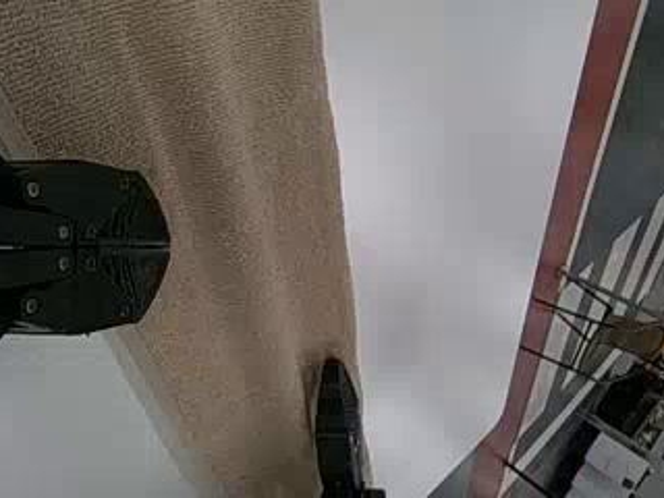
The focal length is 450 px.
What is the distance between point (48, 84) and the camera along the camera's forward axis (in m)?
0.17

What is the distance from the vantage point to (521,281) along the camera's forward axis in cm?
60.4

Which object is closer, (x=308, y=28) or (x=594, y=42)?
(x=308, y=28)

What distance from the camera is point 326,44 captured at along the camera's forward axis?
0.813ft

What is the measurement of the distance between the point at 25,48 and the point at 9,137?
0.111ft

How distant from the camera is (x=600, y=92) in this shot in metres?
2.57

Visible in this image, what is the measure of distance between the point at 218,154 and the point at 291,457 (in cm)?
26.2

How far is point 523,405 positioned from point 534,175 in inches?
171.36

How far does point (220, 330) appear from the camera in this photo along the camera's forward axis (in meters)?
0.27

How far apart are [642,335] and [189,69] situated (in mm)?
3662

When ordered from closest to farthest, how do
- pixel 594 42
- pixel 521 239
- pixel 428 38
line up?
pixel 428 38 < pixel 521 239 < pixel 594 42

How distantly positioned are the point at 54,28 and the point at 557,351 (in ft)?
15.30

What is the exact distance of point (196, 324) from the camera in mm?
261

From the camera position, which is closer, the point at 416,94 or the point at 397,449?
the point at 416,94

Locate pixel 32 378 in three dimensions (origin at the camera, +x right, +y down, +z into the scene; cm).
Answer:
(-14.8, 6.4, 21.6)

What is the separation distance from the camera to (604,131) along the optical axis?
2.82 meters

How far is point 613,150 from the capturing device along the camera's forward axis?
303.3 cm

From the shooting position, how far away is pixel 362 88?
27.8 centimetres

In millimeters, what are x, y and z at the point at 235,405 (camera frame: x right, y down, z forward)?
(-67, 108, 307)

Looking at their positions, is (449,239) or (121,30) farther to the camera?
(449,239)

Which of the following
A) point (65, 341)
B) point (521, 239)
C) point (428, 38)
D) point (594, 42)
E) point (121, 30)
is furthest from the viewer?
point (594, 42)

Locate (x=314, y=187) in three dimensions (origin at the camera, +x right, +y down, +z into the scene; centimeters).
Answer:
(-1.1, -3.8, 27.9)

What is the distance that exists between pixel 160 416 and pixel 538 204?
458mm
